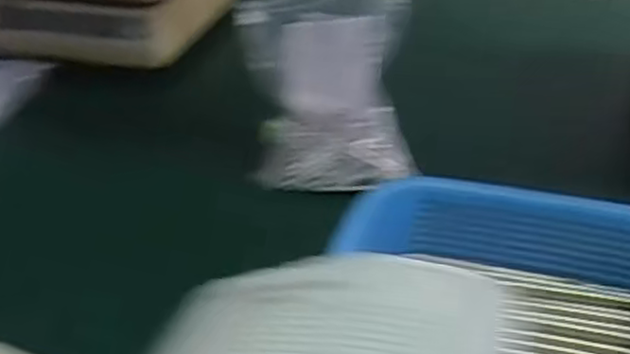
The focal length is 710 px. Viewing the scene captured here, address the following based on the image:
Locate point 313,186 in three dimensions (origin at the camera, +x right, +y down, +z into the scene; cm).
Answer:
(-0.1, 0.9, 68.0)

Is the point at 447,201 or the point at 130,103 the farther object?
the point at 130,103

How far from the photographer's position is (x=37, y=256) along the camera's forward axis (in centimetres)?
101.3

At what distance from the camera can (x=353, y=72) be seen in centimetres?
71.1

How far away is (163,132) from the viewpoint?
1094 millimetres

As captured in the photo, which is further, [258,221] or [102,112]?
[258,221]

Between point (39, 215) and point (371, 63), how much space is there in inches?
22.10

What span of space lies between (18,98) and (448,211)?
0.507m

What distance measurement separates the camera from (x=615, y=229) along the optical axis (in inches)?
21.22

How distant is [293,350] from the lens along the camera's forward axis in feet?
1.002

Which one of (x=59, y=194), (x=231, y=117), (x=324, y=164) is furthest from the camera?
(x=231, y=117)

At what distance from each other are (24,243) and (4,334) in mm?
126

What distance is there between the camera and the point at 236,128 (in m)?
1.142

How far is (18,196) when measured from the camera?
0.975 metres

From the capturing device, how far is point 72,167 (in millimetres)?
1018

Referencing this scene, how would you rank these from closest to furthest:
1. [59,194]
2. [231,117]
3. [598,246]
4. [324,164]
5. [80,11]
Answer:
[598,246] < [324,164] < [80,11] < [59,194] < [231,117]

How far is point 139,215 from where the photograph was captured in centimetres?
110.8

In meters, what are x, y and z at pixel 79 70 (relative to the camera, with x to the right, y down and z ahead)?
(-0.312, -0.141, 0.944)

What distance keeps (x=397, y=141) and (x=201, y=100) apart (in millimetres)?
493

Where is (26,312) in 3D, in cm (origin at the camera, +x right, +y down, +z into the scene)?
(-40.7, 19.1, 100.7)

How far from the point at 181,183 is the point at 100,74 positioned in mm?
233

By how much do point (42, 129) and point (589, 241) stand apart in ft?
2.396
